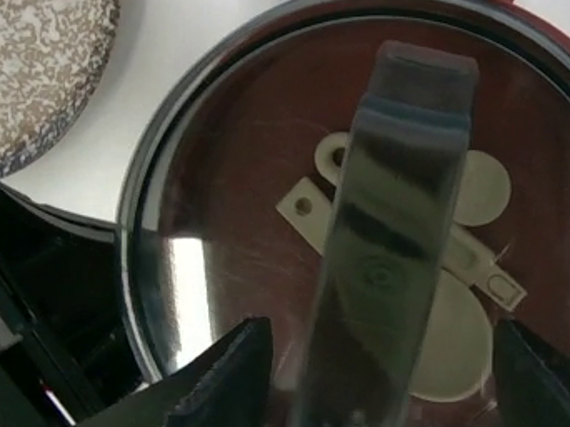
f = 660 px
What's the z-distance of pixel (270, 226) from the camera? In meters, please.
0.185 meters.
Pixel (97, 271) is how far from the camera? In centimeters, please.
22.1 centimeters.
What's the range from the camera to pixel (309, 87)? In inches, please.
7.0 inches.
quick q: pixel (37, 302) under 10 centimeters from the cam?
No.
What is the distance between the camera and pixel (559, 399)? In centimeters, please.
9.0 centimeters.
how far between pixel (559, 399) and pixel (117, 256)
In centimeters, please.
14.1 centimeters.
